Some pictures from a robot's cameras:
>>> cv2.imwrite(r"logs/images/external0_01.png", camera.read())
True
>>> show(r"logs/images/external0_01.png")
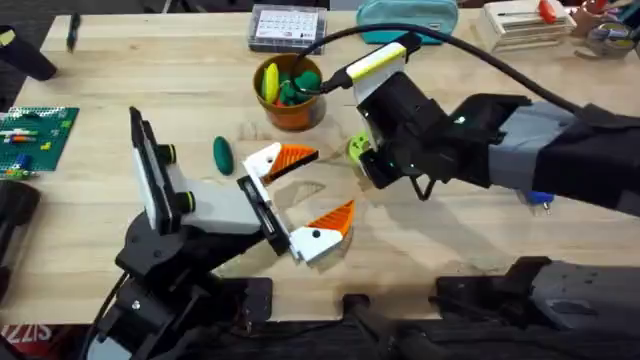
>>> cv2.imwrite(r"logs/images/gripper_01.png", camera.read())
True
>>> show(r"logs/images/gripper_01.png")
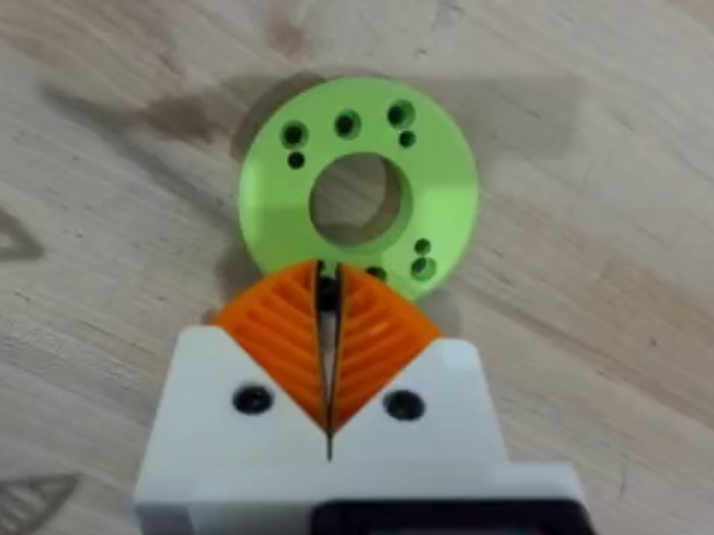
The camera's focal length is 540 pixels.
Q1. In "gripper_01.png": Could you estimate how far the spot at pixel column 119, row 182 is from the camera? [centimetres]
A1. about 20.3cm

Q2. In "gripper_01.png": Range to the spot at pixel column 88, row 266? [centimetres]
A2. about 20.9cm

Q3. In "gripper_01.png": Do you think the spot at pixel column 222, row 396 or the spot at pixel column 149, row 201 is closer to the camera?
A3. the spot at pixel column 222, row 396

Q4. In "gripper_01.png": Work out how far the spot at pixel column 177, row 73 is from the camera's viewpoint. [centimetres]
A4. about 19.8cm

